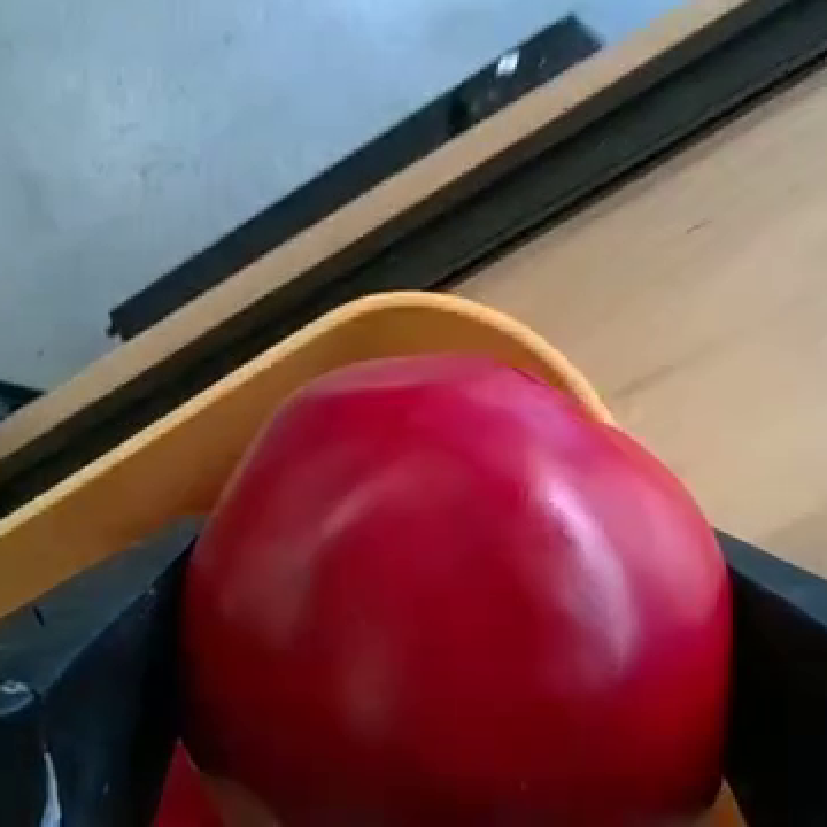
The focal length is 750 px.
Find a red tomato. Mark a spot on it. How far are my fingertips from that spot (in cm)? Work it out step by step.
Where the fingertips would meet: pixel (421, 551), depth ≈ 11.0 cm
Red tomato: pixel (455, 593), depth ≈ 6.9 cm
Ahead = object depth - fingertip depth = 6.9 - 11.0 = -4.1 cm
Right of the fingertips ≈ -0.1 cm
Down from the fingertips ≈ -0.3 cm
Distance = √(ahead² + right² + down²) = √((-4.1)² + (-0.1)² + (-0.3)²) = 4.1 cm
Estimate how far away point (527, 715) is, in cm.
6.7
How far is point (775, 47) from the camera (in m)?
0.20
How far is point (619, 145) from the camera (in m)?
0.20
